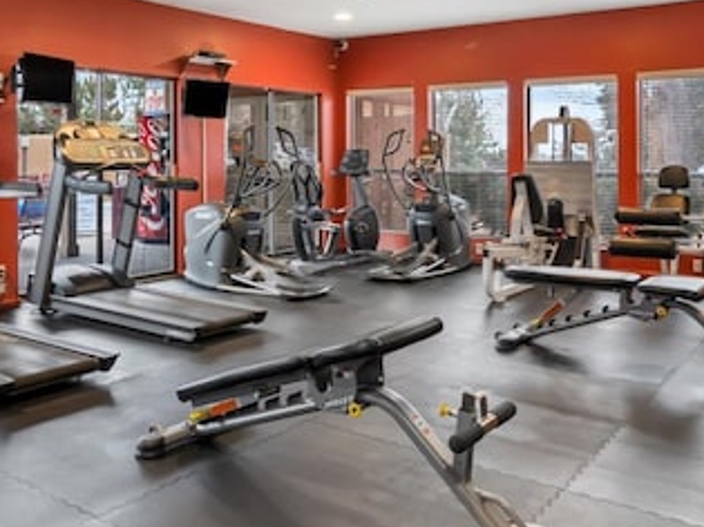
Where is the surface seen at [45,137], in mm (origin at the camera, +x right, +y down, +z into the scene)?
(-2985, -1231, 6833)

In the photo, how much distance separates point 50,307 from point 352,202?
5.19 meters

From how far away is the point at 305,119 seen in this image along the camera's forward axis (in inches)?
407

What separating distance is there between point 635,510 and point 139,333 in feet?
12.8

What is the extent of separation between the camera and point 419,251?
8815 mm

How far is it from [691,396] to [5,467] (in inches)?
147

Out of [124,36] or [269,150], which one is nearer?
[124,36]

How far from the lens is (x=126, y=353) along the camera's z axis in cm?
528

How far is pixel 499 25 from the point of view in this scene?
906cm

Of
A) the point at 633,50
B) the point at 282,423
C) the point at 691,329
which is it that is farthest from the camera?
the point at 633,50

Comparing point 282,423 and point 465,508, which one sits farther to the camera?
point 282,423

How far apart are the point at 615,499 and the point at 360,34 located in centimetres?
799

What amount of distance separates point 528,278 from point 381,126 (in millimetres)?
5477

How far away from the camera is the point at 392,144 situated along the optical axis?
10399 mm

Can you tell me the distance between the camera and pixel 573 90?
881 cm

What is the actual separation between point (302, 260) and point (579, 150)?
352 cm

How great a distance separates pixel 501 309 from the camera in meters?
6.97

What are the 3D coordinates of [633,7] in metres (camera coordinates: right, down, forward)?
(3.17, -2.91, 8.19)

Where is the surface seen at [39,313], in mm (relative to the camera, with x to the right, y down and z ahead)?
(-2693, 416, 6218)

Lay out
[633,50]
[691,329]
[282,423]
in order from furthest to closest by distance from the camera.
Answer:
[633,50], [691,329], [282,423]

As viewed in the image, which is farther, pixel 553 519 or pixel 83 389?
pixel 83 389

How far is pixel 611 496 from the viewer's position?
10.7ft

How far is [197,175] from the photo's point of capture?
330 inches
